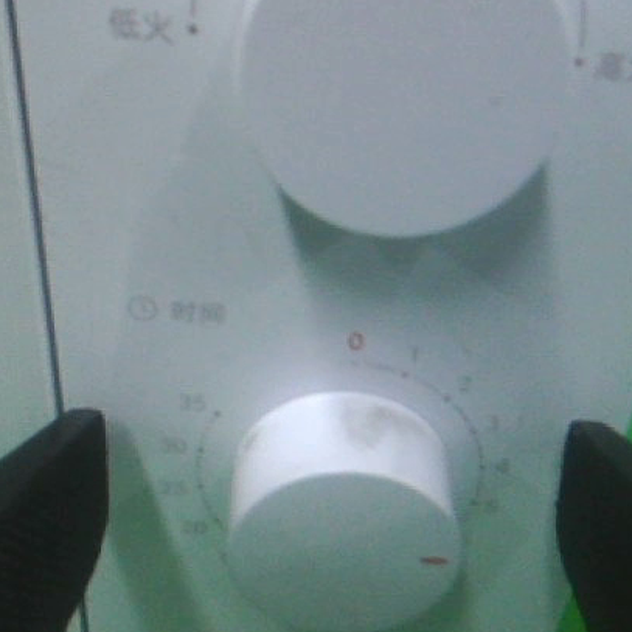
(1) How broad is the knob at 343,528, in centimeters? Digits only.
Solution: 3.3
